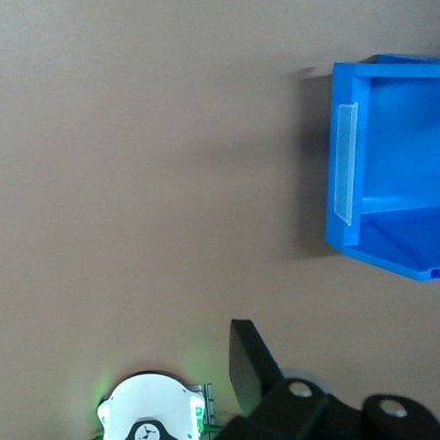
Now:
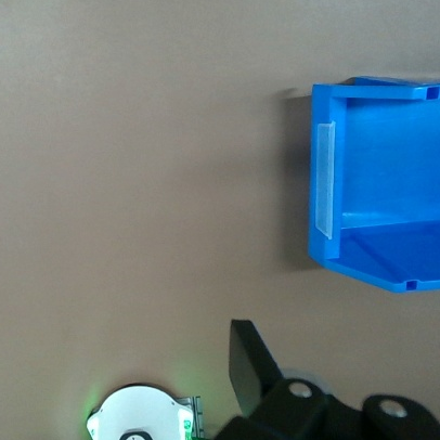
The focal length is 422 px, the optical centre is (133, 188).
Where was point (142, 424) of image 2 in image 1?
[153, 412]
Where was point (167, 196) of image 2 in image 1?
[179, 181]
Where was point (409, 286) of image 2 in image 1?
[433, 274]
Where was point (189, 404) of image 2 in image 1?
[200, 391]
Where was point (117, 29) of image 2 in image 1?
[126, 6]
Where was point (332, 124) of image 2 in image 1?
[354, 104]
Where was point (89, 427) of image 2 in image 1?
[100, 414]
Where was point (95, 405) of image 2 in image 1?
[106, 393]
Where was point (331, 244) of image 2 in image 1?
[350, 230]
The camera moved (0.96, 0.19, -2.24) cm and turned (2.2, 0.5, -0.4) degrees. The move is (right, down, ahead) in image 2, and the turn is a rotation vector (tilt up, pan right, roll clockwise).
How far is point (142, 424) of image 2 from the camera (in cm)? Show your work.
In image 1: (153, 412)
Lens distortion: small
With the camera's turn undone = (153, 412) rotated by (-2.2, -0.5, 0.4) degrees = (148, 433)
Shift in y = 433 − 424 = 9 px, too small to triangulate
Estimated depth ≈ 70.8 cm
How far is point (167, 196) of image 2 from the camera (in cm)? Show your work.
In image 1: (179, 181)
Lens distortion: small
With the camera's turn undone = (179, 181) rotated by (-2.2, -0.5, 0.4) degrees = (175, 198)
Shift in x = 175 − 167 = 8 px, too small to triangulate
Estimated depth ≈ 60.6 cm
